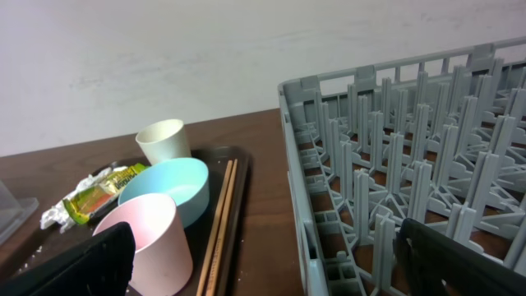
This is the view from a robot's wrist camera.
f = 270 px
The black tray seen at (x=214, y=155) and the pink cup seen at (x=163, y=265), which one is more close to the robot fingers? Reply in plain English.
Weighing the black tray seen at (x=214, y=155) against the pink cup seen at (x=163, y=265), the one closer to the hand is the pink cup.
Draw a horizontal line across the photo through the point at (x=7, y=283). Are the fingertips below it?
No.
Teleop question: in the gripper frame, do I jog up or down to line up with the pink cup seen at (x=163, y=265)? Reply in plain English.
In the end effector's frame, pointing straight at the pink cup seen at (x=163, y=265) requires the gripper to move down.
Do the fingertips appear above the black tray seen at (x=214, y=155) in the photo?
No.
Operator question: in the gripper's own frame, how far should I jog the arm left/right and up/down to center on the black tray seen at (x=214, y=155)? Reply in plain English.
To line the gripper up with the black tray seen at (x=214, y=155) in its own frame, it should move 8.4 cm to the left and 14.2 cm down.
